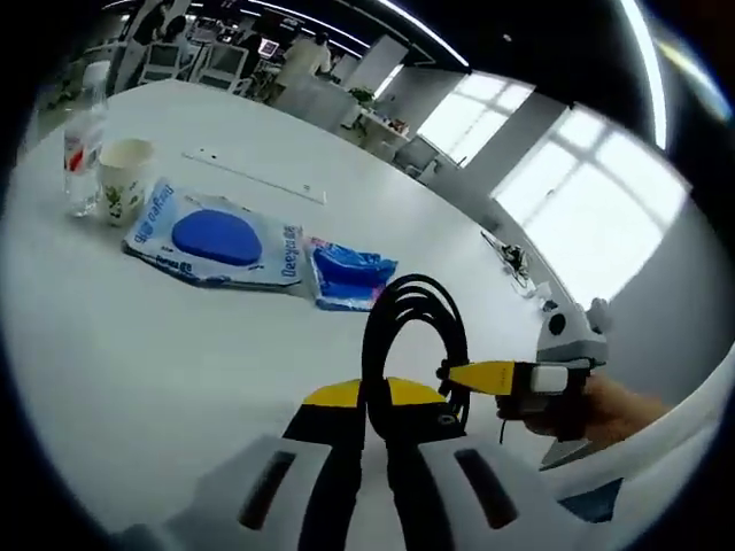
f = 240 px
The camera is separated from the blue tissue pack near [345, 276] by 0.32 m.
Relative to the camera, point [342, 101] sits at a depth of 1.28 m.
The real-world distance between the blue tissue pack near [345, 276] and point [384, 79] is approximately 6.05 m.
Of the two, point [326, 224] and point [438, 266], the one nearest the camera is point [326, 224].
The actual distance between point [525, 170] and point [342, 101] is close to 2.10 m.
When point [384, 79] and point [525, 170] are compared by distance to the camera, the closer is point [525, 170].
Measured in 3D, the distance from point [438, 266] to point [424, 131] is 4.23 m.
